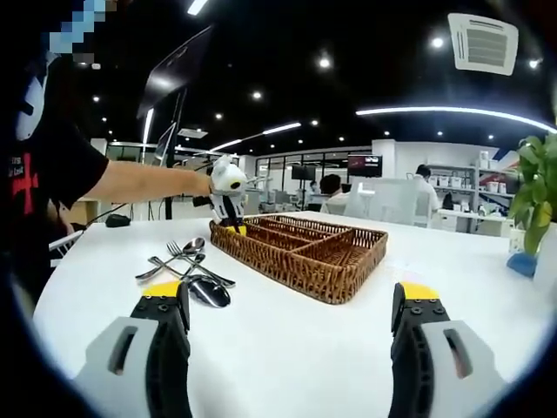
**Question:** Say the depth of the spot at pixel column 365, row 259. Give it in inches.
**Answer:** 9.4

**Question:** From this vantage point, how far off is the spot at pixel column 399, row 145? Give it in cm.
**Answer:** 425.4

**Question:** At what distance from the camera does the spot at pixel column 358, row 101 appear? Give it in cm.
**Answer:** 313.6

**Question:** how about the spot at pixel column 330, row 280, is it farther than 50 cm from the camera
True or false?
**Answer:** false

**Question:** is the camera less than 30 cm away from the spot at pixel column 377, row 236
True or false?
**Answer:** false

